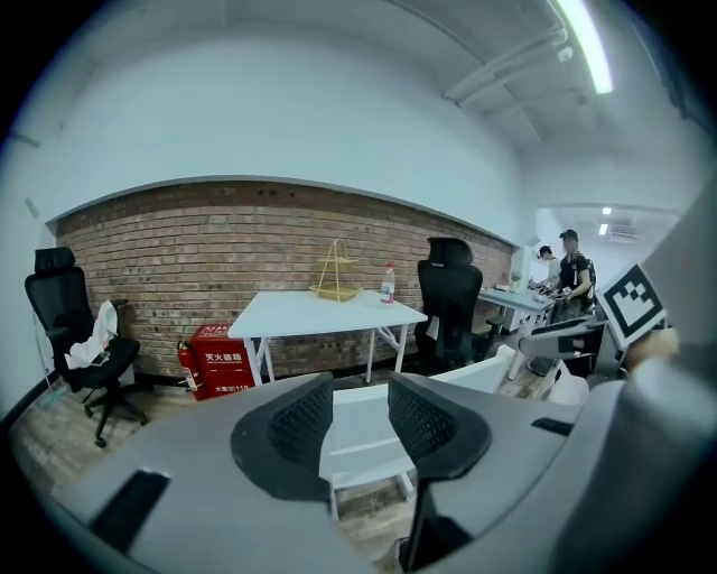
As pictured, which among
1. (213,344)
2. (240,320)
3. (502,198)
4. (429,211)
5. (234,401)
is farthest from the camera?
(502,198)

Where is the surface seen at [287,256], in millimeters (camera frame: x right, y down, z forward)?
(-463, -211, 1012)

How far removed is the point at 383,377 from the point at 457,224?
1.597 m

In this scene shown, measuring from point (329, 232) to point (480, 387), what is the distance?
1088 mm

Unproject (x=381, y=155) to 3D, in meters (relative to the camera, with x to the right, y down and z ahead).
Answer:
(0.138, -0.901, 0.962)

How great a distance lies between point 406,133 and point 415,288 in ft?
4.088

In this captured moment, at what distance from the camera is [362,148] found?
908 millimetres

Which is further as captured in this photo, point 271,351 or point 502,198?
point 502,198

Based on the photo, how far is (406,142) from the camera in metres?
1.001

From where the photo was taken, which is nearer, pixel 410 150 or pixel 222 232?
pixel 222 232

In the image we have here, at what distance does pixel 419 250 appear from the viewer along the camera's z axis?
1.375 metres

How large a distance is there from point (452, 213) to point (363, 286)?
0.983 metres

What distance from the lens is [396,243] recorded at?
1.281 m

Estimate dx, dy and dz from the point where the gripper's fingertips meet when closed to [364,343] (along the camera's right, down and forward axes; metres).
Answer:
(0.023, 0.391, 1.247)

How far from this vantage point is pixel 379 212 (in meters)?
1.178

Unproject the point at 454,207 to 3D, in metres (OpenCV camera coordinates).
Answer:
(0.807, -0.706, 1.280)

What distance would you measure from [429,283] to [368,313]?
57.2 centimetres

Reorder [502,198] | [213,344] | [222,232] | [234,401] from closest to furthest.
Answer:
[234,401] → [213,344] → [222,232] → [502,198]

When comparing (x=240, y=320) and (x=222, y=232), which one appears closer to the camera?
(x=240, y=320)

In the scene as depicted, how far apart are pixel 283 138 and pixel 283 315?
984 mm

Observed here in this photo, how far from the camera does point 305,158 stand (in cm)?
80.9

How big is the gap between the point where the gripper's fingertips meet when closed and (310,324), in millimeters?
528

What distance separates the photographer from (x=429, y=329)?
1128 mm

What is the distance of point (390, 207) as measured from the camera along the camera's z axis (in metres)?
1.203

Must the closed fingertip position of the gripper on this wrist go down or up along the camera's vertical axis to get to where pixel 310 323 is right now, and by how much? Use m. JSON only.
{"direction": "down", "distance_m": 0.072}

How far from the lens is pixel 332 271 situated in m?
1.123

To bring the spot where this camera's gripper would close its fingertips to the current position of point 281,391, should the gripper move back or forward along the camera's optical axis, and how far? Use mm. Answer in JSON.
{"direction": "back", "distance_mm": 29}
